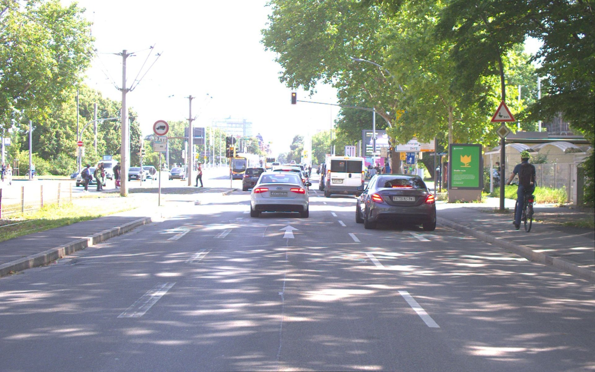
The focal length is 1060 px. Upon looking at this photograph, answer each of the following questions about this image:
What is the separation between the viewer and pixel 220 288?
13.6 m

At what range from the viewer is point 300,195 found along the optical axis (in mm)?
31728

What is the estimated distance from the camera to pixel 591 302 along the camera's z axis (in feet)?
43.1

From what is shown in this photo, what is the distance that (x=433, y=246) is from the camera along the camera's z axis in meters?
22.0

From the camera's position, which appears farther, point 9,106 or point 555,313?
point 9,106

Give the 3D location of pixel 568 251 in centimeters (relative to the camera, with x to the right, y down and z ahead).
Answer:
(501, 125, 1946)

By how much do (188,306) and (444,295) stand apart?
3.51 metres

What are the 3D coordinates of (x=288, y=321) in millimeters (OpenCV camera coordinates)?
(-76, 1400, 10721)

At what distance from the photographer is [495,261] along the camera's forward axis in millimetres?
18792

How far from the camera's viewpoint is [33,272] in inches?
638

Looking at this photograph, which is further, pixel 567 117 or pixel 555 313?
pixel 567 117

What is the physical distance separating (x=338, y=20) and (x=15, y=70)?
77.1 feet

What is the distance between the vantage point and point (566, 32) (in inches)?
1311

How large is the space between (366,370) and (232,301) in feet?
13.4

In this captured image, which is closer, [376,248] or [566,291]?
[566,291]

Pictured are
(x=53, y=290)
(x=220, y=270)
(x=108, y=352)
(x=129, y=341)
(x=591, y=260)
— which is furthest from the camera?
(x=591, y=260)

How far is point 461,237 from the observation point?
84.0 ft

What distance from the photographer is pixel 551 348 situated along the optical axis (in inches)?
376

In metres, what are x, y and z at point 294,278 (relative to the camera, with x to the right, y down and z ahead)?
(-0.01, 1.34, 14.84)

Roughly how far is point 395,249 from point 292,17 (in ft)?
175

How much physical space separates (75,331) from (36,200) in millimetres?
23998

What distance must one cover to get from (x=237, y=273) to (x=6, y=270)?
10.8 ft

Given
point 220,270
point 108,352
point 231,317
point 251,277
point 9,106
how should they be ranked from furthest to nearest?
point 9,106 > point 220,270 > point 251,277 > point 231,317 > point 108,352
